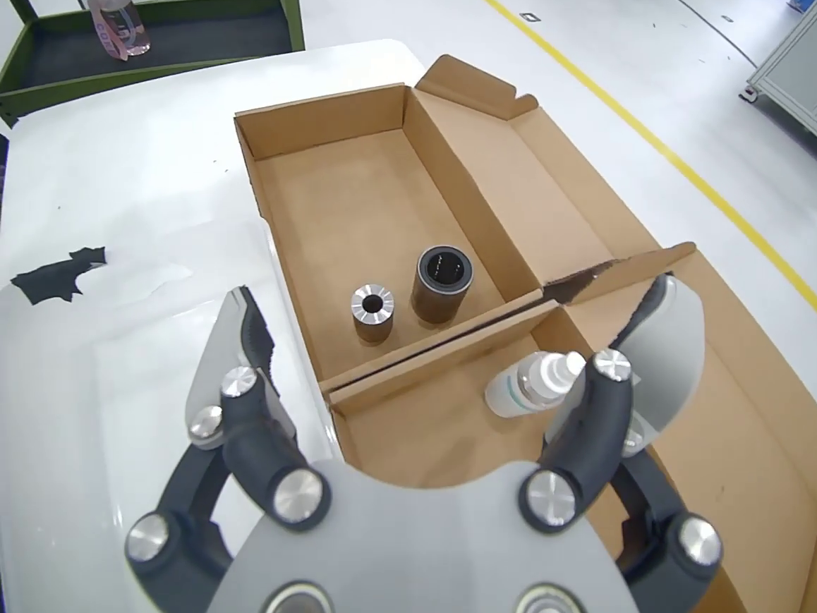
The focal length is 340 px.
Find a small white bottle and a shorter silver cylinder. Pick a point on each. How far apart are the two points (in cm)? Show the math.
Small white bottle: pixel (528, 389), depth ≈ 23.3 cm
Shorter silver cylinder: pixel (374, 315), depth ≈ 29.1 cm
Gap in the image plane ≈ 12.6 cm
Depth gap = 29.1 - 23.3 = 5.8 cm
Straight-line distance = √(gap in the image plane² + depth gap²) = √(12.6² + 5.8²) = 13.9 cm
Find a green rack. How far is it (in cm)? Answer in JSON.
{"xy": [155, 25], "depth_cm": 83.9}
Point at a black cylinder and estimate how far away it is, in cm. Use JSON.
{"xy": [442, 286], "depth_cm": 28.7}
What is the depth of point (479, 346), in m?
0.298
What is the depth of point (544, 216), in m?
0.396
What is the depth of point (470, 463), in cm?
28.7
